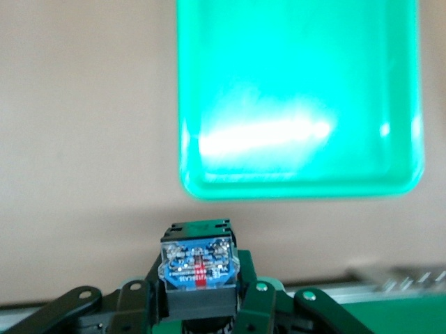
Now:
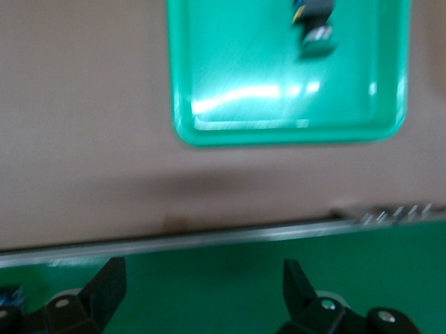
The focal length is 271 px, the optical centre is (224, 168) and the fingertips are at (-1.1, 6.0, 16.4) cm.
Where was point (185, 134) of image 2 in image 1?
[192, 187]
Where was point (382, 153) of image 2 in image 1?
[401, 209]
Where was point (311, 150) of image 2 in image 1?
[325, 205]
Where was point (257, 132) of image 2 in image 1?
[267, 186]
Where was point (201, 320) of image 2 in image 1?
out of view
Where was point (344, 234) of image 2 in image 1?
[367, 303]
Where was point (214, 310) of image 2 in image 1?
out of view
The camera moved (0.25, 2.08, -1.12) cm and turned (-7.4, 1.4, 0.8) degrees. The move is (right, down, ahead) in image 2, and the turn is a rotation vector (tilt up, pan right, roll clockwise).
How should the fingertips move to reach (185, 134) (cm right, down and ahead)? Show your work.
Match in image 1: (192, 187)
Lens distortion: small
With the camera's turn undone = (192, 187) rotated by (7.4, -1.4, -0.8) degrees = (185, 152)
Shift in y = 152 - 134 = 18 px
Pixels from centre = 152 - 168 = -16 px
Depth = (focal length * move down - pixels from centre * move ahead) / shift = (271 * 2.08 - (-16) * (-1.12)) / 18 = (563.68 - 17.92) / 18 = 545.76 / 18 = 30.3 cm
Right of the camera = (x - centre x) * depth / focal length = (185 - 224) * 30.3 / 271 = -4.4 cm
Down from the camera = (y - centre y) * depth / focal length = (134 - 168) * 30.3 / 271 = -3.8 cm
From the fingertips = (right, down, depth) - fingertips = (-4.4, -3.8, 30.3) - (-1.1, 6.0, 16.4) = (-3.3, -9.8, 13.9) cm
If I closed now, would that point be between the fingertips? no
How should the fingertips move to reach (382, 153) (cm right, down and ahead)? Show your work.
Match in image 1: (401, 209)
Lens distortion: small
With the camera's turn undone = (401, 209) rotated by (7.4, -1.4, -0.8) degrees = (390, 171)
Shift in y = 171 - 153 = 18 px
Pixels from centre = 171 - 168 = 3 px
Depth = (focal length * move down - pixels from centre * move ahead) / shift = (271 * 2.08 - 3 * (-1.12)) / 18 = (563.68 - (-3.36)) / 18 = 567.04 / 18 = 31.5 cm
Right of the camera ≈ 18.6 cm
Down from the camera ≈ -1.7 cm
From the fingertips = (right, down, depth) - fingertips = (18.6, -1.7, 31.5) - (-1.1, 6.0, 16.4) = (19.7, -7.7, 15.1) cm
If I closed now, would that point be between the fingertips? no
